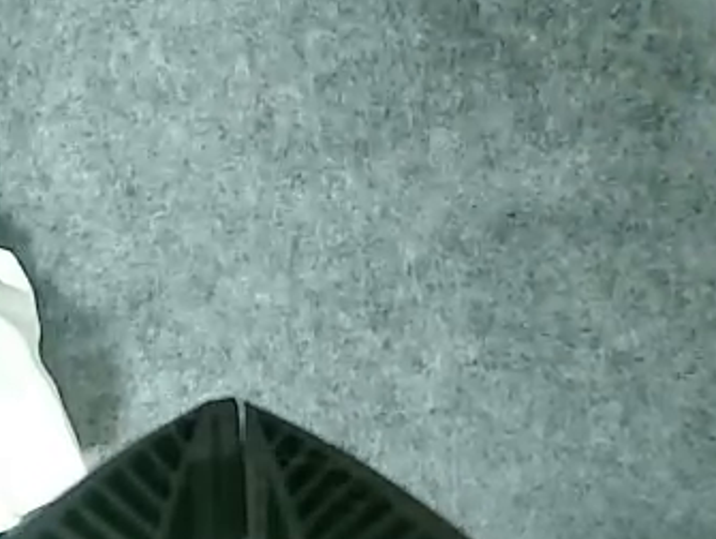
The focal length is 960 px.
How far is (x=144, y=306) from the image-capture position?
0.786ft

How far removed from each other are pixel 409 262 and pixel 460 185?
2.3 centimetres

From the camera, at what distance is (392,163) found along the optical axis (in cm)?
23.5

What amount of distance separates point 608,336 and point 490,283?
32mm

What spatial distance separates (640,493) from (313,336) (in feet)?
0.303

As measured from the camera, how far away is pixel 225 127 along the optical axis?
0.233 meters

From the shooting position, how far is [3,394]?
0.213 metres

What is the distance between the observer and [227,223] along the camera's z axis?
0.777 ft

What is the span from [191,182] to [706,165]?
0.125 meters

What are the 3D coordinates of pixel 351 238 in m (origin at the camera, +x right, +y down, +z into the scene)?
(-0.002, -0.008, 0.238)

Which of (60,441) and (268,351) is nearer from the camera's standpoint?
(60,441)

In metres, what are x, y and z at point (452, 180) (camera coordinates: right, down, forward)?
(0.023, -0.022, 0.237)

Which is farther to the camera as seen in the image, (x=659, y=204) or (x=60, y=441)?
(x=659, y=204)

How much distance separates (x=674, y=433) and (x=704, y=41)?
96 millimetres

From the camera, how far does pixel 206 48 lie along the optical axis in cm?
22.9

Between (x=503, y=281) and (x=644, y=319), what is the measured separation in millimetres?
36

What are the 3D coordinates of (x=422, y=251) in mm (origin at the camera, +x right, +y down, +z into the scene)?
(16, -4, 239)

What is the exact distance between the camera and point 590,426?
248 millimetres

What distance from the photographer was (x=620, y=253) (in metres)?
0.241

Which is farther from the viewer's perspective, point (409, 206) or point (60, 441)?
point (409, 206)

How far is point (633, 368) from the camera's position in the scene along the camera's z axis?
246 mm
